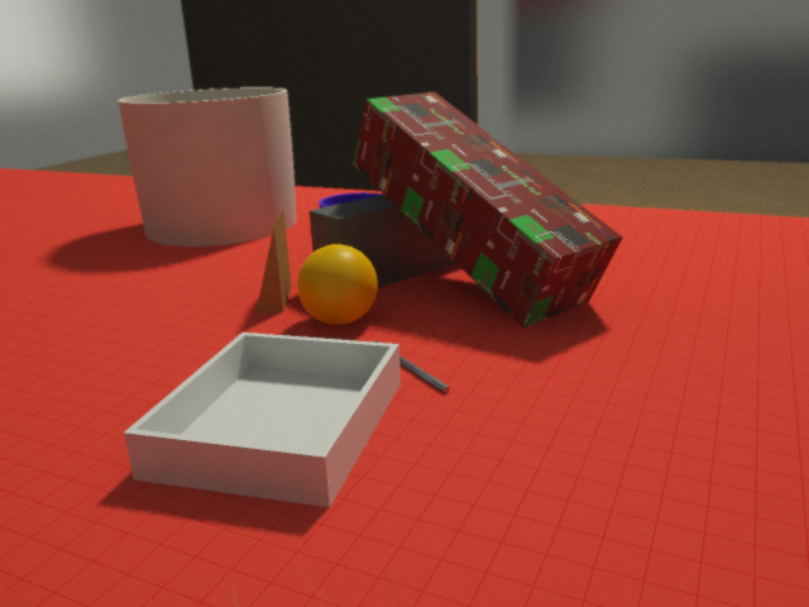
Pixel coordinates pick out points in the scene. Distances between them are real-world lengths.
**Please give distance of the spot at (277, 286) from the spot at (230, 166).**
16.5 centimetres.

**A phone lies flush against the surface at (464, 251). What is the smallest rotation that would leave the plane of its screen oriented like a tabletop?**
90 deg.

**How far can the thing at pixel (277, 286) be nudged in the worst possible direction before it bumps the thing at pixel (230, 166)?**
11.8 centimetres.

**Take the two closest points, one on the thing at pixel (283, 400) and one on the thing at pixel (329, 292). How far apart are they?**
4.3 centimetres.

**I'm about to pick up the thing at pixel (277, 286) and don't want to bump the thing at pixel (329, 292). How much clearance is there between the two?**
1.7 centimetres.

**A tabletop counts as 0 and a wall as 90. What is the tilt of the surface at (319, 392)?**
0 deg.

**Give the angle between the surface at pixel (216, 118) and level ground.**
90 deg.

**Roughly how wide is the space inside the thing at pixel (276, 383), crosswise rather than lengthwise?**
7.0 centimetres.

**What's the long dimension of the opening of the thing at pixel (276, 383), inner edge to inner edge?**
8.3 centimetres.

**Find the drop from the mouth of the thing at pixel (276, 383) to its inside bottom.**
1.7 centimetres.

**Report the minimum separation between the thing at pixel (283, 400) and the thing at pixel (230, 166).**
22.9 centimetres.

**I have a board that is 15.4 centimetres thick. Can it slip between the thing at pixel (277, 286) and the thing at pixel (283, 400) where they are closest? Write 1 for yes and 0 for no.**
0

